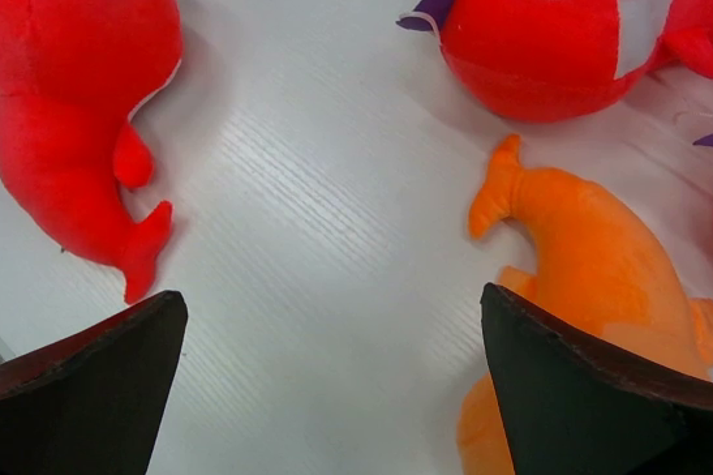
Q: In the frame, is the orange toy at (x=605, y=278) to the right or to the left of the red toy at (x=78, y=26)?
A: Right
Q: Does the tail fin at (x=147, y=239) have a width above 30 millimetres? Return a boolean.
A: False
Q: In camera-relative terms, what left/right, up/down and forward/back movement carries the red toy at (x=78, y=26) to the position of the tail fin at (x=147, y=239)?
A: Right by 20 millimetres, down by 115 millimetres, forward by 46 millimetres
Q: Should the orange toy at (x=605, y=278) go down or up in the frame in order to reach the red toy at (x=78, y=26)?
A: Up
